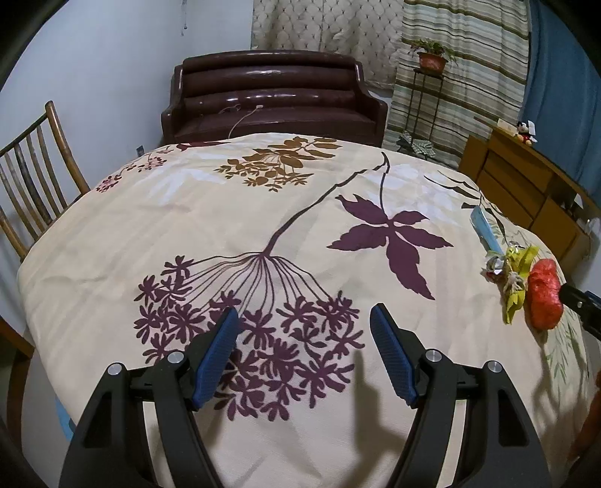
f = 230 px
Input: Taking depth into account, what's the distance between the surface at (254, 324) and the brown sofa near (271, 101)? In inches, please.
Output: 84.8 inches
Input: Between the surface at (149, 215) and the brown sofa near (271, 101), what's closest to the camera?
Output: the surface at (149, 215)
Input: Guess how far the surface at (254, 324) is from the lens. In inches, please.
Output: 5.4 inches
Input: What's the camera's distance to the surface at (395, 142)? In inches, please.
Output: 83.9 inches
